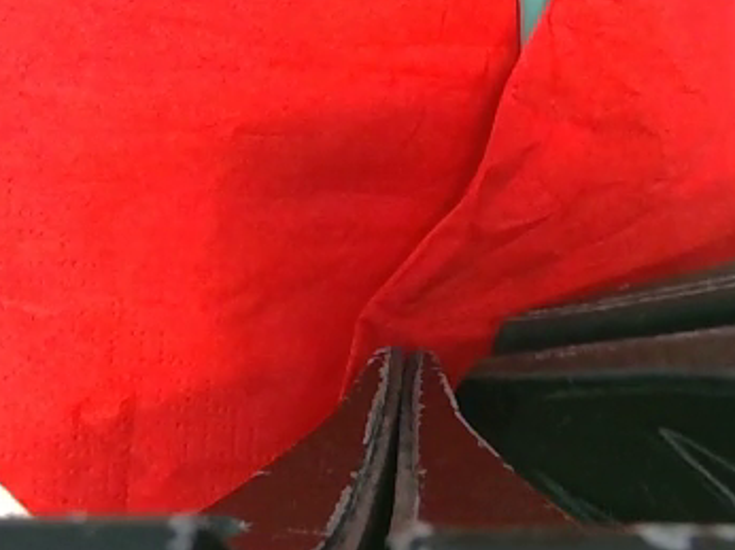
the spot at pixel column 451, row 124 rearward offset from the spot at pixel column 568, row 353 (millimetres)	27
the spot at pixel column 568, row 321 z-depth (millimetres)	143
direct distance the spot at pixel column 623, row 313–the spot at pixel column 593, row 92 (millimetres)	41
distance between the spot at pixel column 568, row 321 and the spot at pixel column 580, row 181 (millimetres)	27
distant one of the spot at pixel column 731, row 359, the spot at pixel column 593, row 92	spot at pixel column 593, row 92
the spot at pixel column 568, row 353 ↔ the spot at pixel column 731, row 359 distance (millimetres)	28
